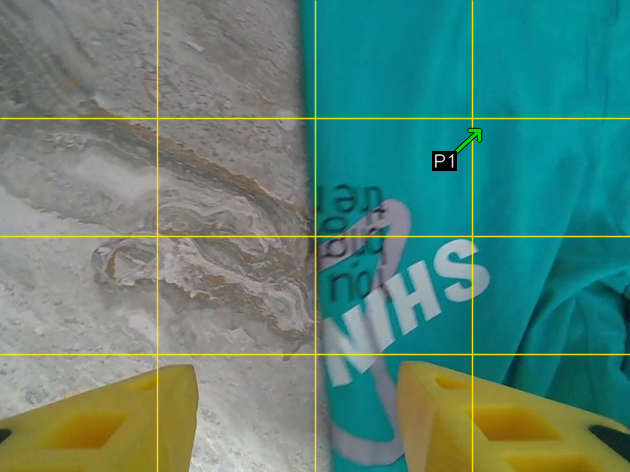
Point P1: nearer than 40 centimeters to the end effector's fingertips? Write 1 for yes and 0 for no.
1
